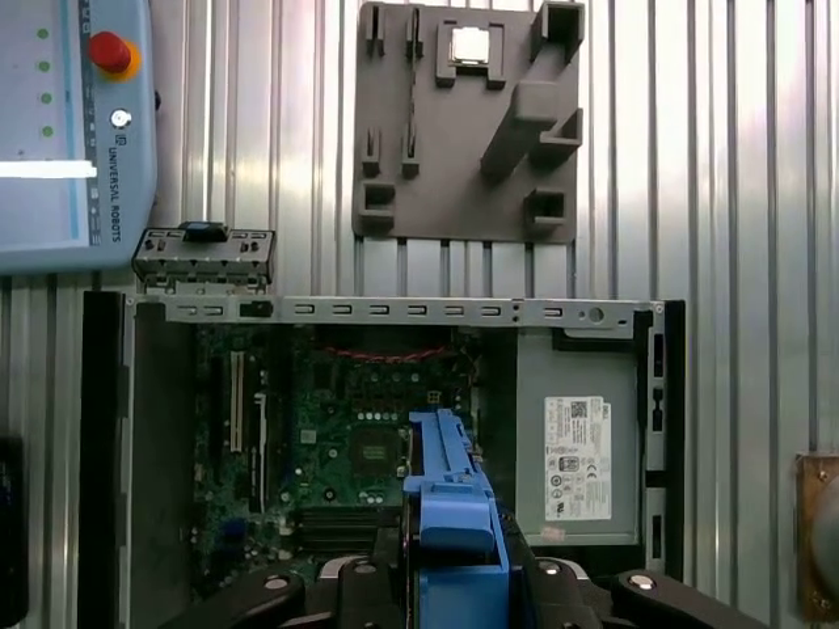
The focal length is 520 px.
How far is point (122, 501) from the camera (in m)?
0.302
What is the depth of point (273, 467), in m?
0.400
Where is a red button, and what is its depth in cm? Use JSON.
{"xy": [109, 51], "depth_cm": 41.1}
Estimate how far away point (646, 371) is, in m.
0.319
